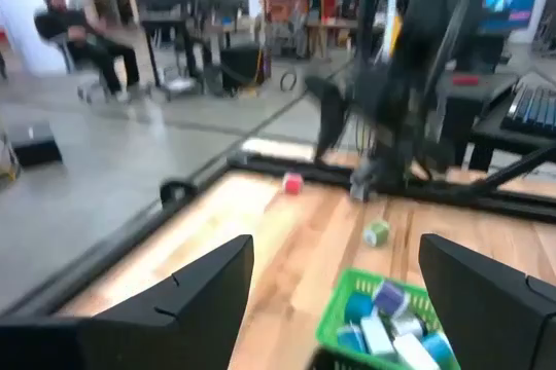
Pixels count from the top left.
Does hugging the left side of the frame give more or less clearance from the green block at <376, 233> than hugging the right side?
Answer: more
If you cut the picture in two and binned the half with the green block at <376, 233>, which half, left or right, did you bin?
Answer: right
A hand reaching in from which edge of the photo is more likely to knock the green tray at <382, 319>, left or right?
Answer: right
